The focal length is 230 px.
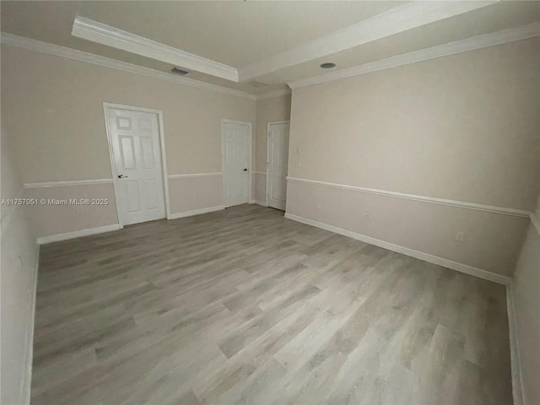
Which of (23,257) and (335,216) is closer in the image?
(23,257)

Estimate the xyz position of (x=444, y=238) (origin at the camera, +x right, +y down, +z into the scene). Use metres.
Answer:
(2.28, 0.47, 3.00)

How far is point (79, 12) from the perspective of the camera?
250 centimetres

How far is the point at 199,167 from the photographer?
16.0 ft

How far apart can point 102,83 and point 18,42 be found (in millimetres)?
870

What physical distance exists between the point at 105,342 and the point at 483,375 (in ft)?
8.88

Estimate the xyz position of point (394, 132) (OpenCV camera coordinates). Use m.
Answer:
(1.76, -0.99, 3.23)

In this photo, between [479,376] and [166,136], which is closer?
[479,376]

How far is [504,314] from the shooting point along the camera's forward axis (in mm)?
2139

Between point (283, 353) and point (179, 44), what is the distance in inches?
154

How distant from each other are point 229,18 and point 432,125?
2.74 metres

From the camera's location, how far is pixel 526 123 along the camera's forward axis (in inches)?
92.4

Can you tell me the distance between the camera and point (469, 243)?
2.82m

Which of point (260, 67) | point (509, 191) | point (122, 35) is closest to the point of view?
point (509, 191)

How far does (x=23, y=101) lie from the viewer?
2.95 metres

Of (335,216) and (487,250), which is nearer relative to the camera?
(487,250)

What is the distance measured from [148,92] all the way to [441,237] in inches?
199

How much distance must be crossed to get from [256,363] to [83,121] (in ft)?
13.0

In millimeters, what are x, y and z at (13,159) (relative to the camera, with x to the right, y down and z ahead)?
(-3073, -520, 2738)

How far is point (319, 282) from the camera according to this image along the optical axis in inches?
102

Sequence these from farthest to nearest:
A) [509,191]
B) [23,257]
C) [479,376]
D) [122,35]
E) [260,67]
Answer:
[260,67] → [122,35] → [509,191] → [23,257] → [479,376]

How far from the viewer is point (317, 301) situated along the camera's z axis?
2.26 meters

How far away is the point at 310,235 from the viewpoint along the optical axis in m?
3.94
